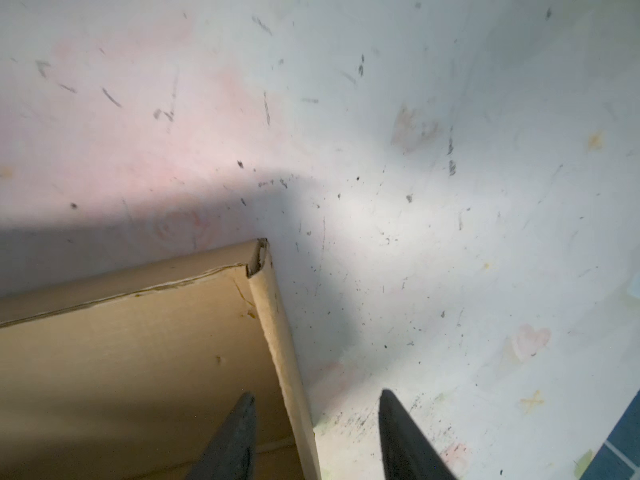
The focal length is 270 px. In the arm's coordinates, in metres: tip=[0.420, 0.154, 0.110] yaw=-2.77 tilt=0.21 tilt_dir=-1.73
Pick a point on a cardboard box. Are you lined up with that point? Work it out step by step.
Cardboard box: at (92, 377)
Where the gripper would land: (294, 288)
Gap right in the image ≈ -0.138 m
Gap up in the image ≈ -0.052 m
Image right, in the arm's axes = (cos(yaw), sin(yaw)) = (cos(-2.77), sin(-2.77)) = (-0.932, -0.363)
Image up, in the arm's axes = (-sin(yaw), cos(yaw)) = (0.363, -0.932)
Move = gap right * image right + gap up * image up = -0.138 * (-0.932, -0.363) + (-0.052) * (0.363, -0.932) = (0.110, 0.099) m
Goal = tip + move = (0.420, 0.154) + (0.110, 0.099) = (0.530, 0.253) m
Length of the move = sqrt(0.110^2 + 0.099^2) = 0.148 m
Lined up (within 0.02 m)? 0.148 >= 0.02, so no
